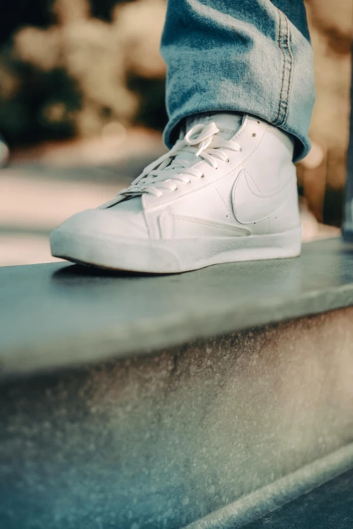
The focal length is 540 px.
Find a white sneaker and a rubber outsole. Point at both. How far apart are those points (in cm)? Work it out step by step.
White sneaker: at (197, 205), depth ≈ 56.1 cm
Rubber outsole: at (170, 250), depth ≈ 52.8 cm
Offset across the image ≈ 5.6 cm
Depth offset = 56.1 - 52.8 = 3.3 cm
Distance = √(offset across the image² + depth offset²) = √(5.6² + 3.3²) = 6.5 cm
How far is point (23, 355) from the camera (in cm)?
35.8
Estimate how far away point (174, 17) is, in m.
0.65
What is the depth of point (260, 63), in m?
0.61
